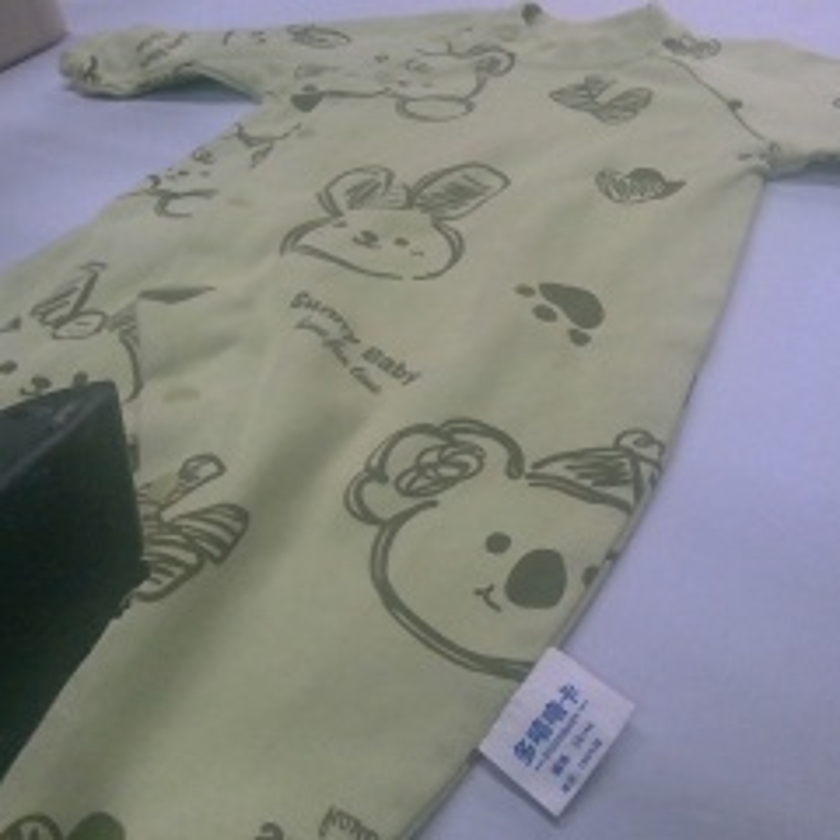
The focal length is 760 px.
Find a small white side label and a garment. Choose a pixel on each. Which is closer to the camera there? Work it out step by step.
Small white side label: pixel (565, 719), depth ≈ 14.8 cm
Garment: pixel (390, 306), depth ≈ 24.8 cm
Comparison: 14.8 < 24.8
Closer: small white side label
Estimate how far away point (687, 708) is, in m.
0.15
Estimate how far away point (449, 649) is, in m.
0.16
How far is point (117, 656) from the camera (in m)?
0.15
